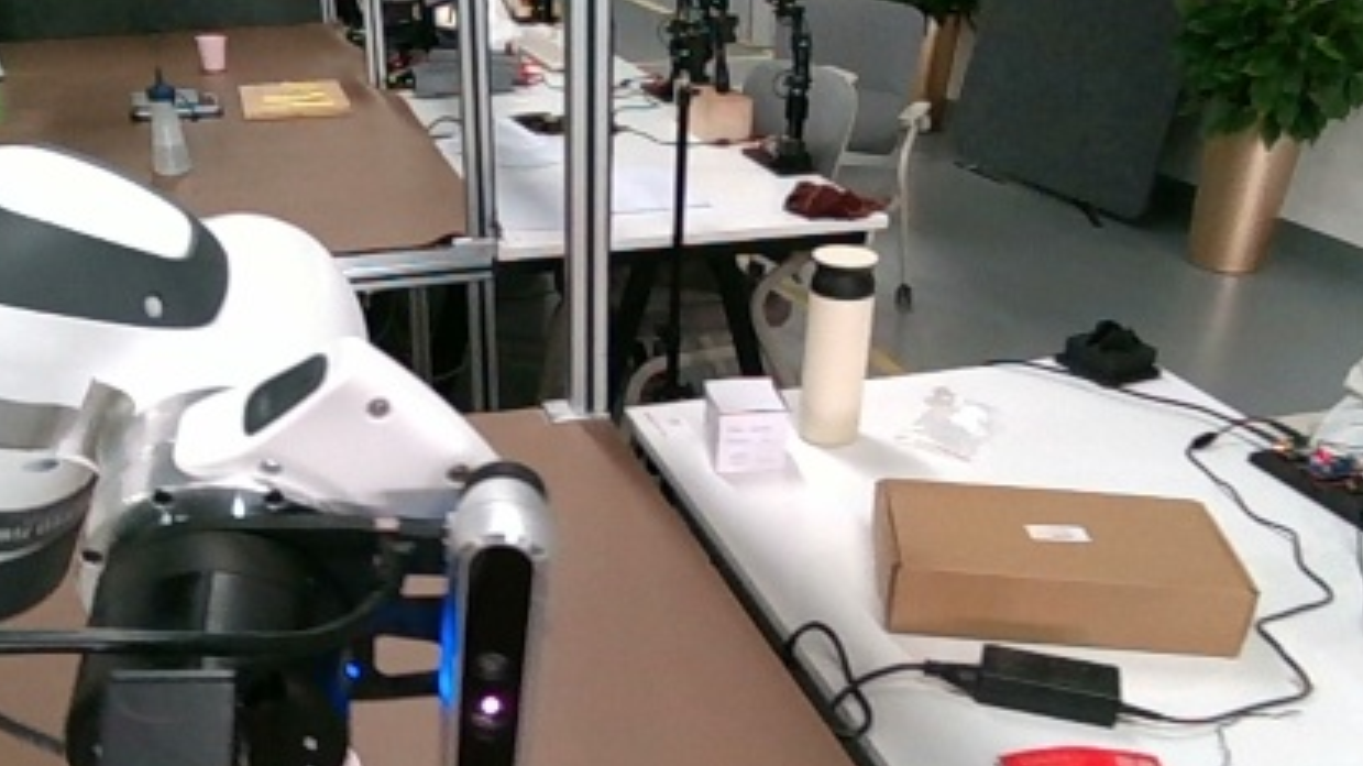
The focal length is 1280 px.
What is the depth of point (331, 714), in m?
0.39
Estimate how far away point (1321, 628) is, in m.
1.11
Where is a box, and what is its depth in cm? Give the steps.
Pixel: (991, 562)
Edge pixels: (874, 553), (1253, 581)
Span in the image = √((1253 - 874)² + (581 - 553)²) = 380 px
Physical span ≈ 30.8 cm
Depth = focal length × physical span / span in the image = 1280 × 30.8 / 380 = 103.7 cm
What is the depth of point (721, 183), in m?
2.39
